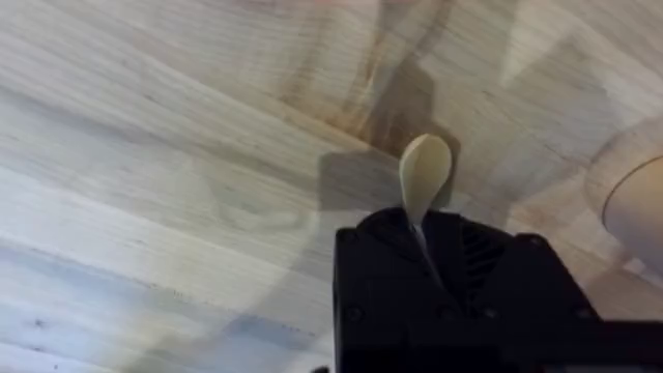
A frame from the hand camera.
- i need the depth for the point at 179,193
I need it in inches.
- 7.7 inches
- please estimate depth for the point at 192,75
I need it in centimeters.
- 16.5 centimeters
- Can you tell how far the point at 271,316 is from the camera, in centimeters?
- 24.6 centimeters
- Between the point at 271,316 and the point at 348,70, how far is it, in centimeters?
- 16.3 centimeters
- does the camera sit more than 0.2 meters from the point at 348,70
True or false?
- false
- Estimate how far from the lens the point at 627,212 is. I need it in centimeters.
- 20.0 centimeters
